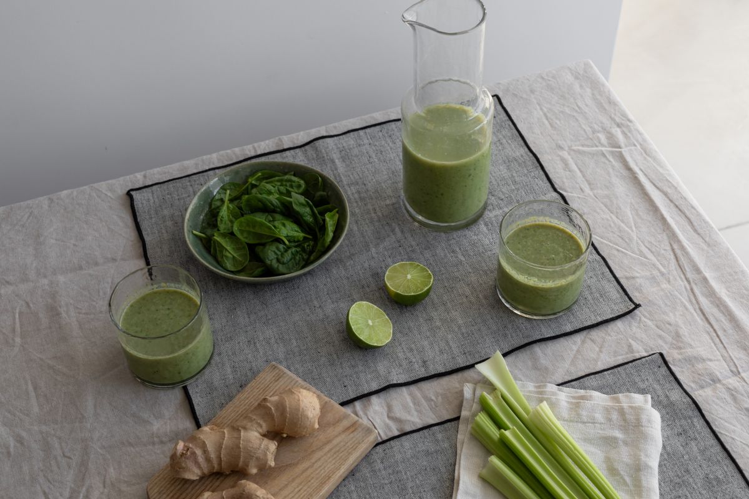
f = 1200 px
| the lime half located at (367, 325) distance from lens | 1104 mm |
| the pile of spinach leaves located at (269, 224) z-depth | 1136 mm |
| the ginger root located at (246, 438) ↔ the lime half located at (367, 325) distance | 169 mm |
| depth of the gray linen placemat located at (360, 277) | 1162 mm |
